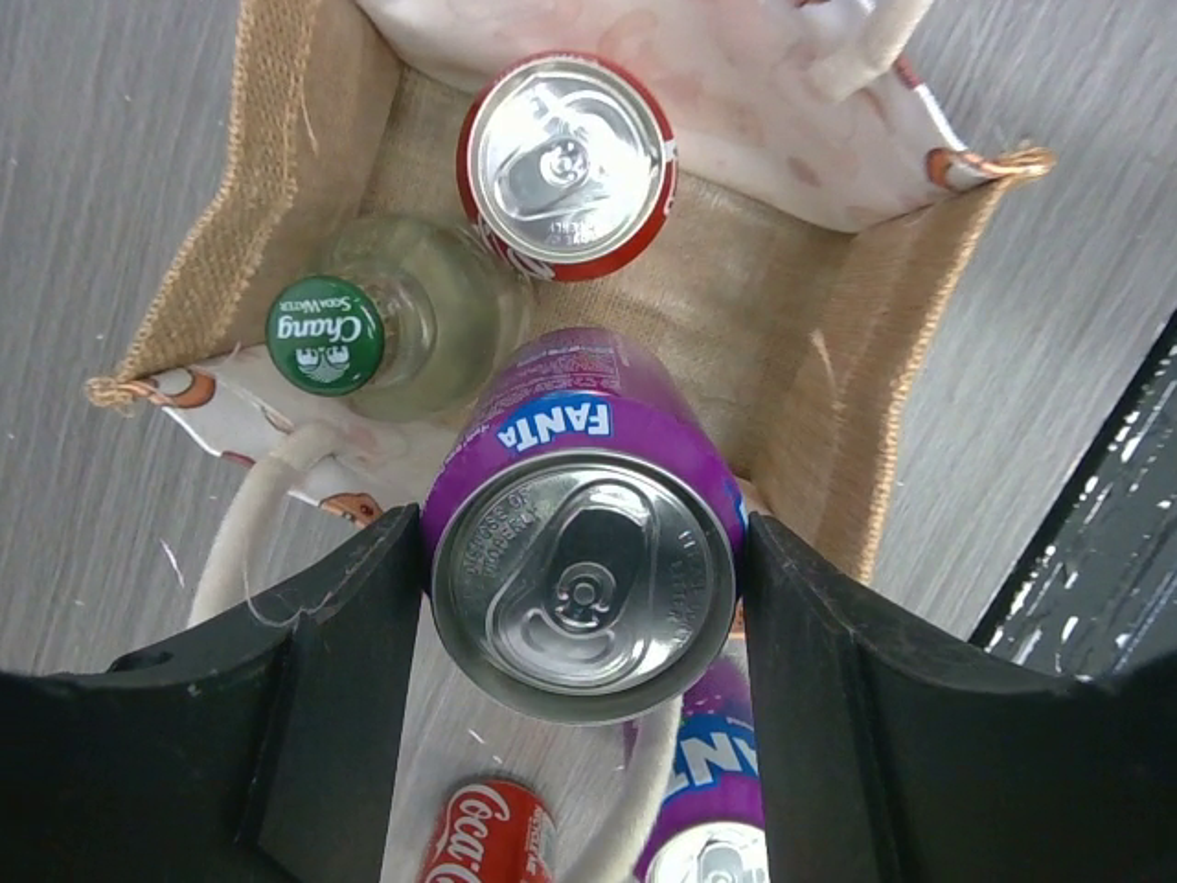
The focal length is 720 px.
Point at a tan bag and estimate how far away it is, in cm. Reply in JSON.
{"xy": [791, 326], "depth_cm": 31.6}
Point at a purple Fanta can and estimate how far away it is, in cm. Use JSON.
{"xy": [585, 519], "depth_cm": 12.4}
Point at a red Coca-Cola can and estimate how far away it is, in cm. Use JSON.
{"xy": [497, 832], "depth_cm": 33.3}
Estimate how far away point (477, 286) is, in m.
0.210
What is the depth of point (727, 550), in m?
0.126
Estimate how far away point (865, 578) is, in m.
0.184
